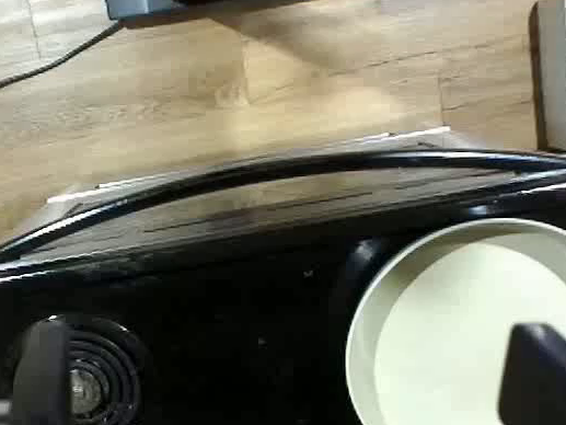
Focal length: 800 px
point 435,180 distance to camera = 1.1m
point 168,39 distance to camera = 1.7m
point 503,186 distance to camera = 1.0m
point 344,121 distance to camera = 1.8m
